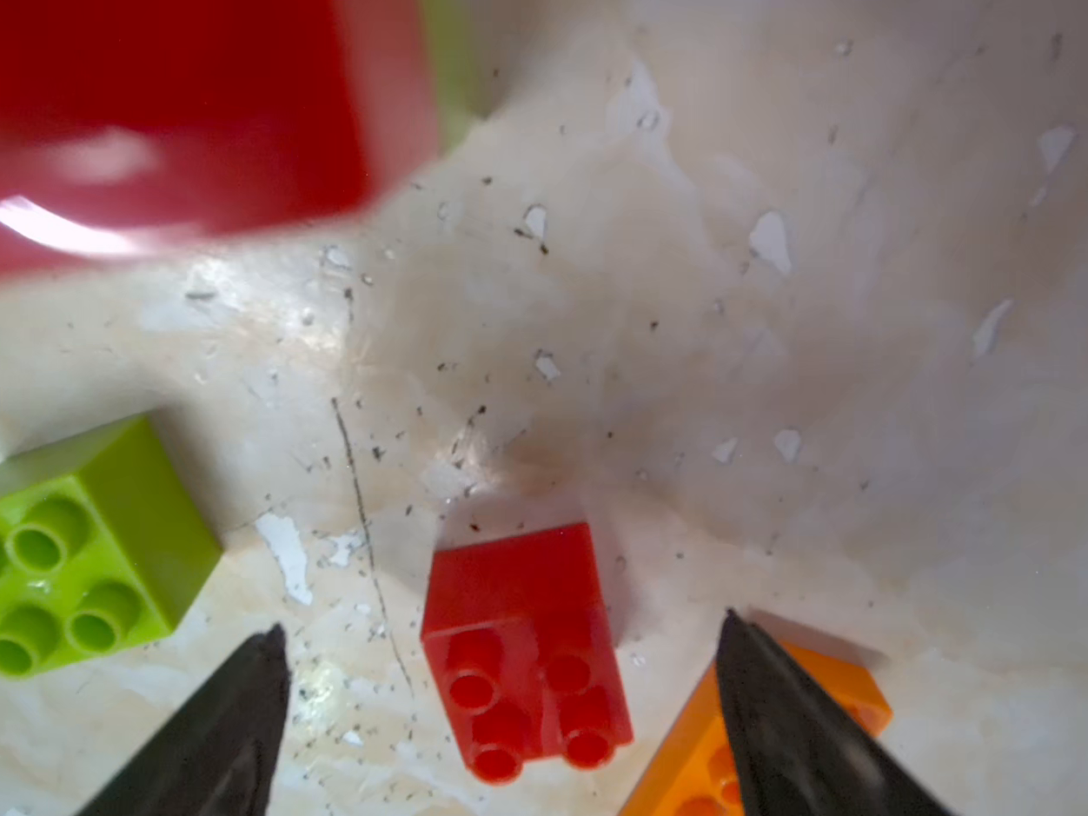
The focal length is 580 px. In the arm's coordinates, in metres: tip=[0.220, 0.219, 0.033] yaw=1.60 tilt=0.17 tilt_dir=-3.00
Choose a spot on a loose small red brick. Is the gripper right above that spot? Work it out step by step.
Loose small red brick: pixel (526, 677)
Spot straight below the gripper: (504, 648)
Offset right in the image ≈ 0.004 m
Offset up in the image ≈ -0.006 m
Image right, in the arm's axes = (cos(yaw), sin(yaw)) = (cos(1.60), sin(1.60)) = (-0.029, 1.000)
Image up, in the arm's axes = (-sin(yaw), cos(yaw)) = (-1.000, -0.029)
Move = offset right × image right + offset up × image up = 0.004 × (-0.029, 1.000) + (-0.006) × (-1.000, -0.029) = (0.006, 0.004) m
Goal = tip + move = (0.220, 0.219) + (0.006, 0.004) = (0.226, 0.223) m
Length of the move = √(0.006² + 0.004²) = 0.007 m
Lined up (within 0.02 m)? 0.007 < 0.02, so yes
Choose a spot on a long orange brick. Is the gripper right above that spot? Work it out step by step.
Long orange brick: pixel (680, 802)
Spot straight below the gripper: (504, 648)
Offset right in the image ≈ 0.038 m
Offset up in the image ≈ -0.050 m
Image right, in the arm's axes = (cos(yaw), sin(yaw)) = (cos(1.60), sin(1.60)) = (-0.029, 1.000)
Image up, in the arm's axes = (-sin(yaw), cos(yaw)) = (-1.000, -0.029)
Move = offset right × image right + offset up × image up = 0.038 × (-0.029, 1.000) + (-0.050) × (-1.000, -0.029) = (0.049, 0.039) m
Goal = tip + move = (0.220, 0.219) + (0.049, 0.039) = (0.269, 0.258) m
Length of the move = √(0.049² + 0.039²) = 0.063 m
Lined up (within 0.02 m)? 0.063 ≥ 0.02, so no
